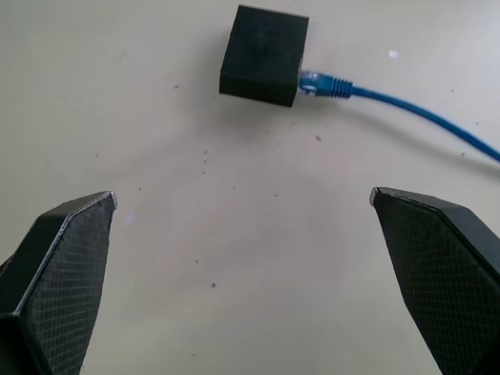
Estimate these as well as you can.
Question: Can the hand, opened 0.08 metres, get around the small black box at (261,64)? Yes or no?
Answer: yes

